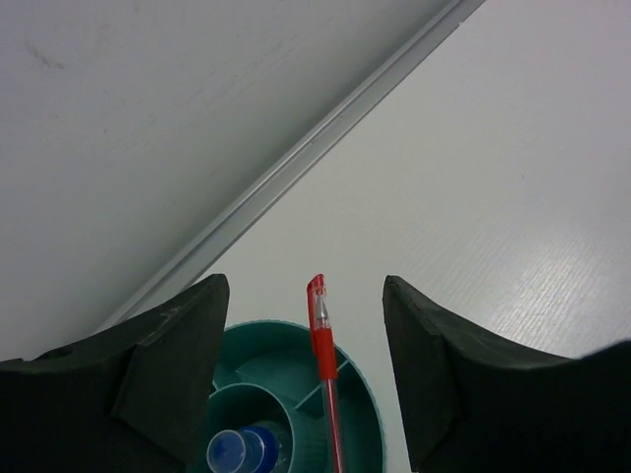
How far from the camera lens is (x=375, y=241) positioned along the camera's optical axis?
367 mm

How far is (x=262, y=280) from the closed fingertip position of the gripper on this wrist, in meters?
0.23

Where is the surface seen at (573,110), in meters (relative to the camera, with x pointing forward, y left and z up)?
(0.393, -0.264, 0.135)

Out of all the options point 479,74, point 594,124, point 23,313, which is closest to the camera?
point 23,313

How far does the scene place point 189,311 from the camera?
0.11 metres

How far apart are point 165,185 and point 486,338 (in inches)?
14.76

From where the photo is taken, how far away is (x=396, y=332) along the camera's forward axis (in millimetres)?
124

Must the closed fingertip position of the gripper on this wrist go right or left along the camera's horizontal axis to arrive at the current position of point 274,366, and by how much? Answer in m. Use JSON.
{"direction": "left", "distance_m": 0.027}

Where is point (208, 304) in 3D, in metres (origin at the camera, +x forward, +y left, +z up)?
(0.128, 0.036, -0.021)

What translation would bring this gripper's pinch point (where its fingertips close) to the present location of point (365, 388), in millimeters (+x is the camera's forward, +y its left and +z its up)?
(74, -33, -69)

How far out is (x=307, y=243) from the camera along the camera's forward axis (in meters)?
0.38

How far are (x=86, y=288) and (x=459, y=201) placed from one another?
1.256 ft

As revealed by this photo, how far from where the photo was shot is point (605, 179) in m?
0.35

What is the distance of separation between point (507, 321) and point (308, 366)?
16.4cm

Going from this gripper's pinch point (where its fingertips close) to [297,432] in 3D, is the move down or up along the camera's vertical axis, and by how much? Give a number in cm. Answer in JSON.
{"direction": "down", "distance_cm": 8.1}

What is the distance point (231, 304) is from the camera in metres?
0.37

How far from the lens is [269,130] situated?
0.46 meters

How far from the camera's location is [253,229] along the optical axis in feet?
1.32

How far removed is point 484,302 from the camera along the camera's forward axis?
1.048 feet

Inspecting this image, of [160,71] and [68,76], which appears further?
[160,71]

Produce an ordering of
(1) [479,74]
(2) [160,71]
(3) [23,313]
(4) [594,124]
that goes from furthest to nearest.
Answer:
(1) [479,74] → (4) [594,124] → (3) [23,313] → (2) [160,71]

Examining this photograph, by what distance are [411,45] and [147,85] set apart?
1.179 ft

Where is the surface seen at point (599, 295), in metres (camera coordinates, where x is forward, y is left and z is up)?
(0.303, -0.224, -0.043)

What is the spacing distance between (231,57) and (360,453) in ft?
1.16

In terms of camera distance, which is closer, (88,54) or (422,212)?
(88,54)

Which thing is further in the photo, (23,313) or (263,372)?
(23,313)

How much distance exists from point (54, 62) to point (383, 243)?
29.7 centimetres
